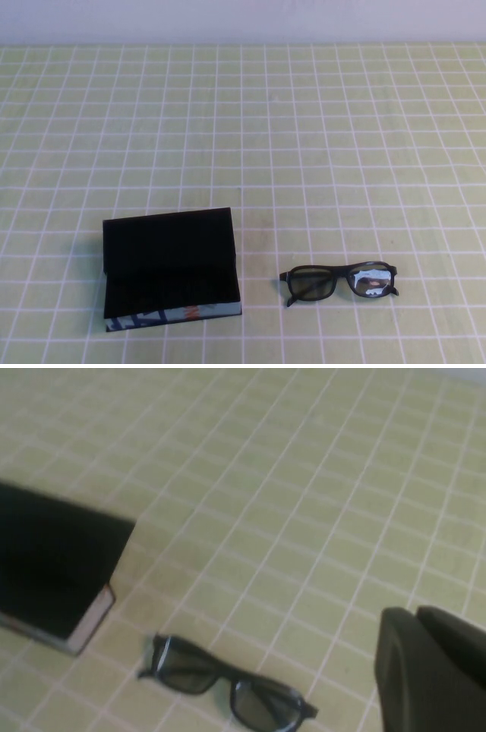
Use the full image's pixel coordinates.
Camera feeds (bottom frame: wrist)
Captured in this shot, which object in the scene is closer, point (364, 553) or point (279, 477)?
point (364, 553)

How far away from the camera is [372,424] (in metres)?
0.631

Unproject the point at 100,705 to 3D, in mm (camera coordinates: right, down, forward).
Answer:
(-124, 127, 405)

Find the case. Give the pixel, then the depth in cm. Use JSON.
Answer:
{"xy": [52, 565], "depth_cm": 43.4}

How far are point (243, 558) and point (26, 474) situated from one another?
1.040ft

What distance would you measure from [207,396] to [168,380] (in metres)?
0.078

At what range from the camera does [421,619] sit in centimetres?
10.5

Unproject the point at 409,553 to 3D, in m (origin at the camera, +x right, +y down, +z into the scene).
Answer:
(0.182, -0.007, 0.503)

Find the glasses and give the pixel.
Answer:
(264,706)

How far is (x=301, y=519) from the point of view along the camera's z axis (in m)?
0.534

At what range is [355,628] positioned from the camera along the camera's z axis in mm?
451

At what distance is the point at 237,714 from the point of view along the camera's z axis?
0.401 m

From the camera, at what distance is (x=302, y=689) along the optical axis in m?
0.416

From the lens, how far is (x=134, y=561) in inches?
19.61

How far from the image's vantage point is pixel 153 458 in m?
0.616

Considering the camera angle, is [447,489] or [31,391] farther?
[31,391]

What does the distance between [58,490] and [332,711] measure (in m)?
0.419

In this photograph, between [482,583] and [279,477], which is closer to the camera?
[482,583]

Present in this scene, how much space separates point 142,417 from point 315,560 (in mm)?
350
